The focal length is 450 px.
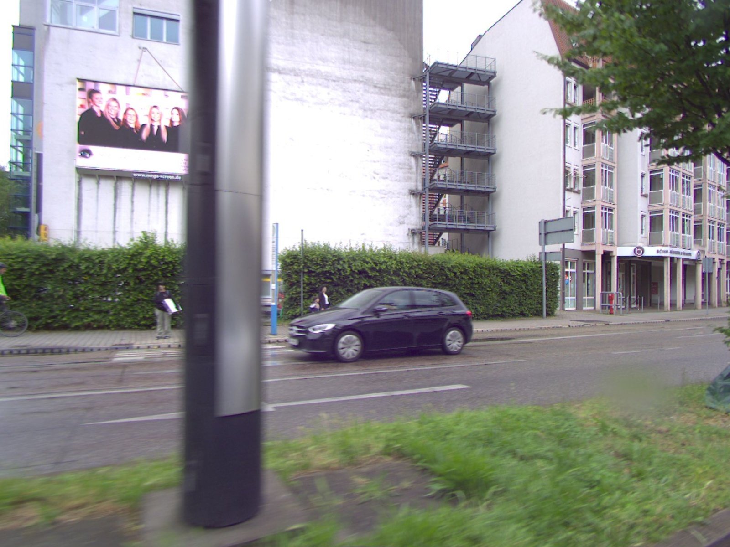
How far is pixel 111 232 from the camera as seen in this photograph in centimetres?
2882

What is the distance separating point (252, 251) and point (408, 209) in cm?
3293

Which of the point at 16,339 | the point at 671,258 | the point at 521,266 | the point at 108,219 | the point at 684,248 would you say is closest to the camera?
the point at 16,339

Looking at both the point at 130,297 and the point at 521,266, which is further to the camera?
the point at 521,266

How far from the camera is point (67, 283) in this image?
13744mm

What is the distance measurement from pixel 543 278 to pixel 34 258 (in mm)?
21456

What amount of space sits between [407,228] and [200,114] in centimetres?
3285

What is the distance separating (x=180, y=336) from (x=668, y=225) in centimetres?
3420

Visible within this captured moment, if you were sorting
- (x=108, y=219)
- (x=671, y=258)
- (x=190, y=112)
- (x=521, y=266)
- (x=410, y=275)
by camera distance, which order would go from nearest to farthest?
(x=190, y=112) → (x=410, y=275) → (x=521, y=266) → (x=108, y=219) → (x=671, y=258)

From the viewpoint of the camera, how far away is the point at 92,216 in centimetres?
2851

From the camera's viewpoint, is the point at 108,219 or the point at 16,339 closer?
the point at 16,339

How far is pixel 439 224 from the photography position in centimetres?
3513

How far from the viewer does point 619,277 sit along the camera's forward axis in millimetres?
35118

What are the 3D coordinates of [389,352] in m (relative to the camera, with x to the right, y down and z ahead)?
(0.56, 1.71, 10.16)

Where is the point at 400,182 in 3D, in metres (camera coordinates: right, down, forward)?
(2.74, -6.73, 34.65)

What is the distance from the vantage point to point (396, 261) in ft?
60.2

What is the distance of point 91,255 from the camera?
1397cm

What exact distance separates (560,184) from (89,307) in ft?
89.3

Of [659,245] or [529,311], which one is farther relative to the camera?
[659,245]

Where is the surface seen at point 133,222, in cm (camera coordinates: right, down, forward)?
(-1509, -319, 2917)

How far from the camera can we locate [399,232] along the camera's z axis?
1357 inches

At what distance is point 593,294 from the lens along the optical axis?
98.5 ft

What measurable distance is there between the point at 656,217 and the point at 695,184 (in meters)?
6.11
